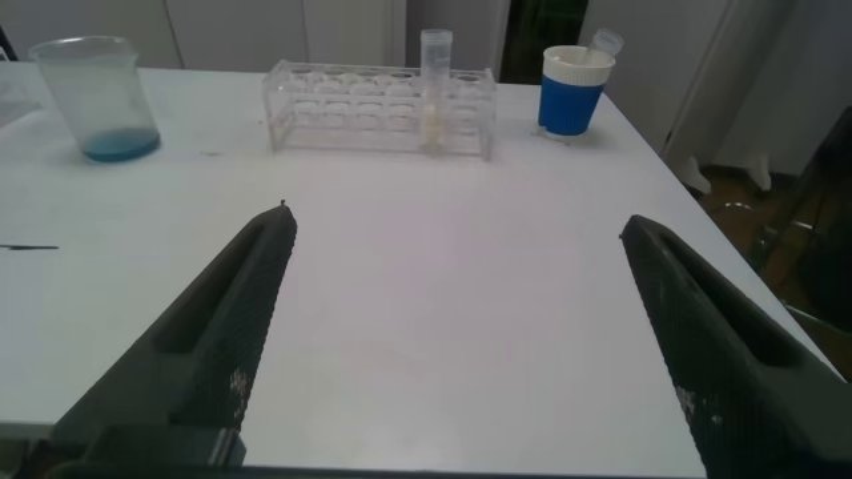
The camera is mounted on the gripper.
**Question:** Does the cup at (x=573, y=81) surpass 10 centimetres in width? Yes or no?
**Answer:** No.

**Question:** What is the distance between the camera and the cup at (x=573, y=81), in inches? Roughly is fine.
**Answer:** 18 inches.

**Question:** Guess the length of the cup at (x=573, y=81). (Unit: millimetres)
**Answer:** 104 millimetres.

